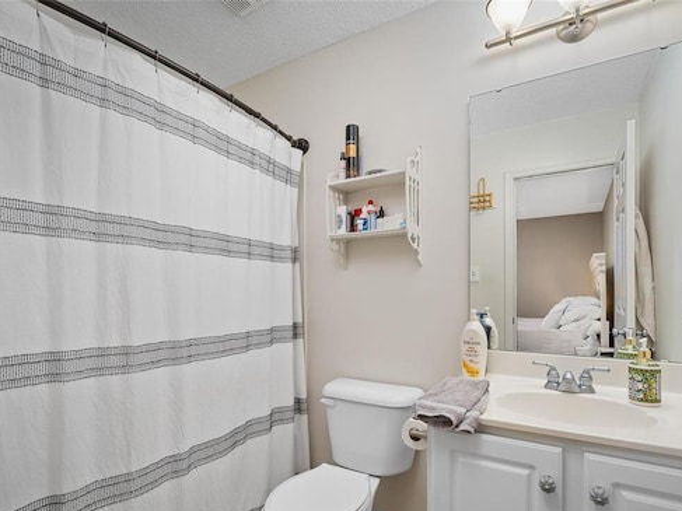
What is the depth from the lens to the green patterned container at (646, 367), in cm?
113.3
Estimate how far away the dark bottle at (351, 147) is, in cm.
175.1
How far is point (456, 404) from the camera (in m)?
1.09
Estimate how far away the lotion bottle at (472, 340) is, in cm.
142.4
